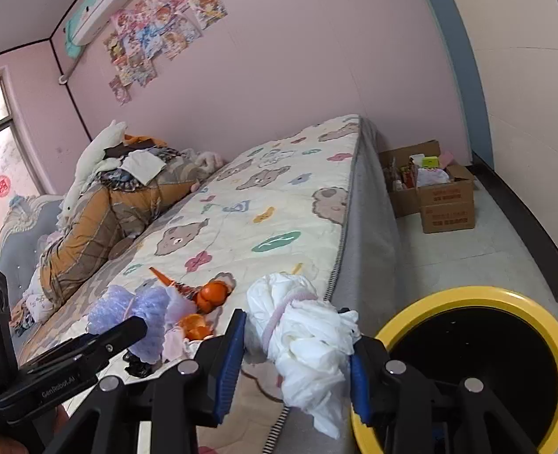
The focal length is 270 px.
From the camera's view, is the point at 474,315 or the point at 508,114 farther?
the point at 508,114

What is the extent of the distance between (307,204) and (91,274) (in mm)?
1245

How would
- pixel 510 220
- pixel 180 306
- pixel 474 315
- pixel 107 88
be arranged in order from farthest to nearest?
pixel 107 88 → pixel 510 220 → pixel 180 306 → pixel 474 315

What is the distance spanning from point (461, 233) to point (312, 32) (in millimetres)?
1393

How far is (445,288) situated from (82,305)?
1492 millimetres

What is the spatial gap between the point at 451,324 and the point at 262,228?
458 millimetres

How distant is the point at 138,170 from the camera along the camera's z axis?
139.5 cm

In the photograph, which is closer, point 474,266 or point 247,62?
point 474,266

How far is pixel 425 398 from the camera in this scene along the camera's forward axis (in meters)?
0.055

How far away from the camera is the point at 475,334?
0.285 m

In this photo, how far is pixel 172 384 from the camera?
2.62 inches

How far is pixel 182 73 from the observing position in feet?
5.383

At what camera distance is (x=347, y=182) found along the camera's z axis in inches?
27.96

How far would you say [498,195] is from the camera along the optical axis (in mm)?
1072

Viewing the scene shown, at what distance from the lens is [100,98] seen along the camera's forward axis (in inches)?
74.61

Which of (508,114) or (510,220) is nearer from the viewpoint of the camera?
(508,114)

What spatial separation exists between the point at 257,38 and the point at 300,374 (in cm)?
181.8

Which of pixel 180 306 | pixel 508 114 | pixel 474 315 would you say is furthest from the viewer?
pixel 508 114

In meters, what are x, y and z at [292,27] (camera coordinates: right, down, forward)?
(0.061, -1.212, 1.311)

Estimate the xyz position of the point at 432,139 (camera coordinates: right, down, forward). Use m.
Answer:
(0.957, -0.574, 1.447)

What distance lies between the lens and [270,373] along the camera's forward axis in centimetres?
28.6

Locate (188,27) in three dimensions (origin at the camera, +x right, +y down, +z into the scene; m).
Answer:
(-0.642, -1.387, 1.422)

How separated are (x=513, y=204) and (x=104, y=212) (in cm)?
205.4
